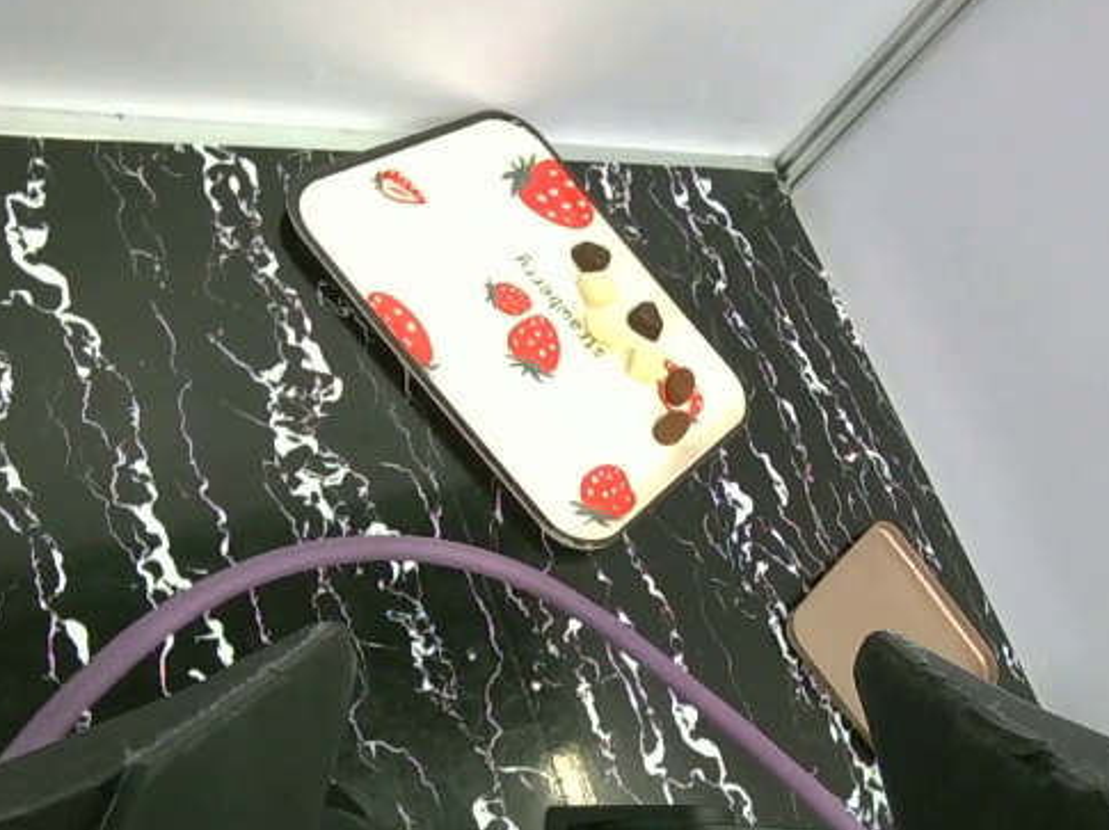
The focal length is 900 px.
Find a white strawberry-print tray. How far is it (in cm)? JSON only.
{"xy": [458, 232], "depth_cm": 71.8}
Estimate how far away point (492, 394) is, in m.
0.675
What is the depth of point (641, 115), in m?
0.859
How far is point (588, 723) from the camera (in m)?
0.615
